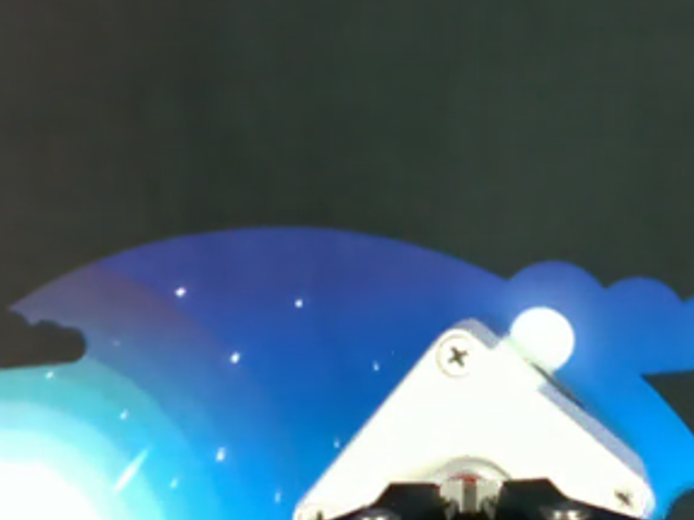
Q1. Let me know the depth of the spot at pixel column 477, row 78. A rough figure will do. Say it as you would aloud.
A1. Thirty-eight centimetres

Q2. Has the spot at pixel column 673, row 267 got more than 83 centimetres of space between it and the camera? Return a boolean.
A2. False

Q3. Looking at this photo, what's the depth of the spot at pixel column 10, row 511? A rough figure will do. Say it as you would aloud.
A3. Forty-one centimetres

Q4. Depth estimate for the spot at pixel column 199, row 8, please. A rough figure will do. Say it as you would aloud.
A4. Thirty-nine centimetres

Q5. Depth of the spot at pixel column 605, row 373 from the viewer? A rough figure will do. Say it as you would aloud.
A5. Thirty-seven centimetres

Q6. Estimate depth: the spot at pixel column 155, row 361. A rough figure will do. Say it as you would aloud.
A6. Forty centimetres

